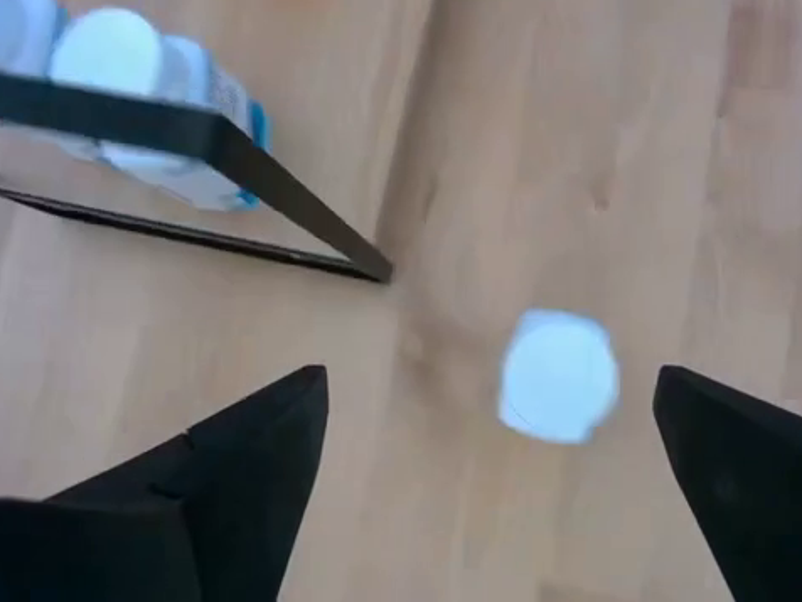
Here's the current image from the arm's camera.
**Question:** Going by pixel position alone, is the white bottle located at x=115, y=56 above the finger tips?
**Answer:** Yep.

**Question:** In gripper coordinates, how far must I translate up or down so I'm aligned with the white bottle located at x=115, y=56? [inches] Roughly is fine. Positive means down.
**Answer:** -3

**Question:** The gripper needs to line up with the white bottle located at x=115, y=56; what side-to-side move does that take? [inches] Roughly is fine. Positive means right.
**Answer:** -4

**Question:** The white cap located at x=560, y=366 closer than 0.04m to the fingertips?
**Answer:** Nope.

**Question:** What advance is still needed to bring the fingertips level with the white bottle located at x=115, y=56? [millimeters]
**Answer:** 90

